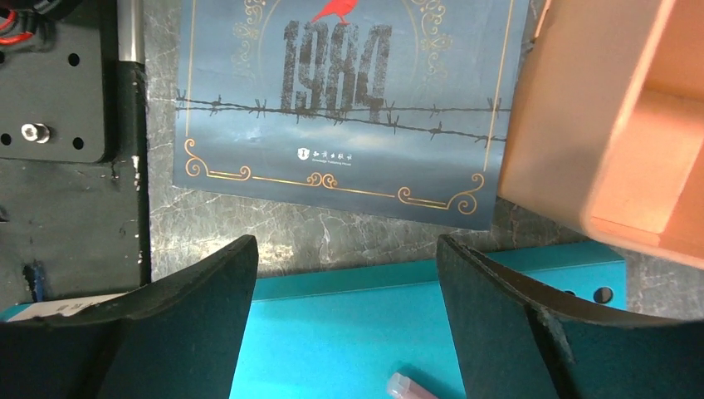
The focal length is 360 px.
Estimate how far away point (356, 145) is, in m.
0.15
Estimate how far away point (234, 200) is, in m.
0.18
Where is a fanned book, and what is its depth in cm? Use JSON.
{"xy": [343, 96], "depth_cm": 15.0}
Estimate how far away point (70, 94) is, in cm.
17.6
